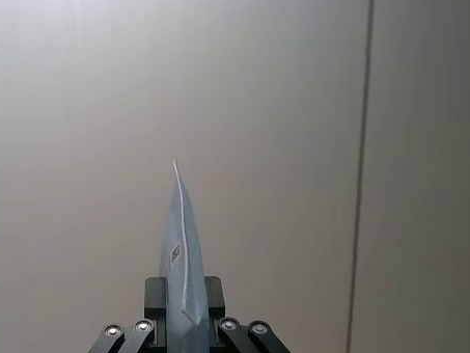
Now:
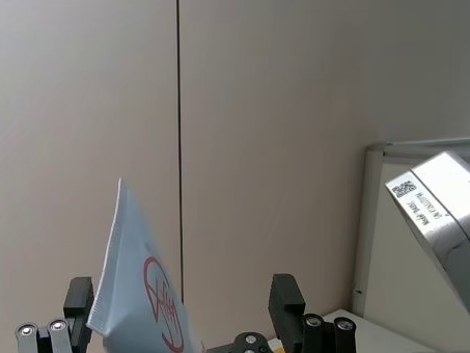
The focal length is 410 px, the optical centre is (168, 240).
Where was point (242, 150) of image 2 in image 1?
[426, 224]
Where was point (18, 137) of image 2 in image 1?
[225, 212]
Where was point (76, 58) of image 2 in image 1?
[277, 146]
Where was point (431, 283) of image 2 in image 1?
out of view
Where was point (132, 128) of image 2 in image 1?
[320, 204]
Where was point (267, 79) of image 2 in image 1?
[456, 155]
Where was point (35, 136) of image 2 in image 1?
[239, 211]
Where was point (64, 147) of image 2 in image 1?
[261, 221]
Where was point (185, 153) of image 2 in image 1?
[368, 227]
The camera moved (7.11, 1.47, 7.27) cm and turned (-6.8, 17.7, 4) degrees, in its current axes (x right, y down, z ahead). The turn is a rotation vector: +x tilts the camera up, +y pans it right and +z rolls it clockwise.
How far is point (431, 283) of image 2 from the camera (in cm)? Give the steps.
Match in image 1: out of view, so can't triangulate
Depth ≈ 74.9 cm
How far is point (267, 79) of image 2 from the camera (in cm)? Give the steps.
Match in image 1: (456, 155)
Lens distortion: too large to triangulate
Depth ≈ 62.5 cm
